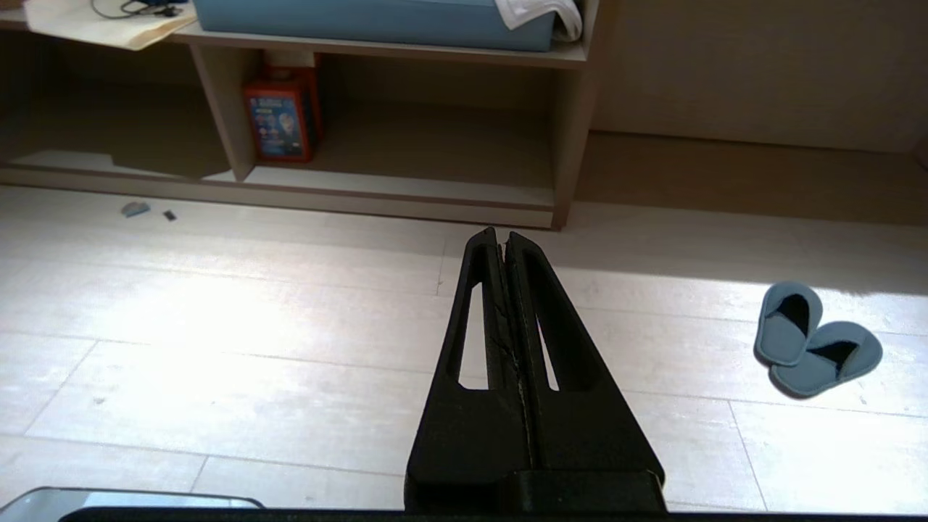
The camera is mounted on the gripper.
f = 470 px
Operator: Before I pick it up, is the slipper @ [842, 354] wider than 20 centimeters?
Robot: no
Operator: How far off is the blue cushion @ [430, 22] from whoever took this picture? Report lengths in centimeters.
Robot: 90.0 centimeters
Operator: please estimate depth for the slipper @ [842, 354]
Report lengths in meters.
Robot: 0.915 meters
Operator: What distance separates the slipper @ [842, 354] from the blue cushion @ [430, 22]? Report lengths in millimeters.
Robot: 1030 millimeters
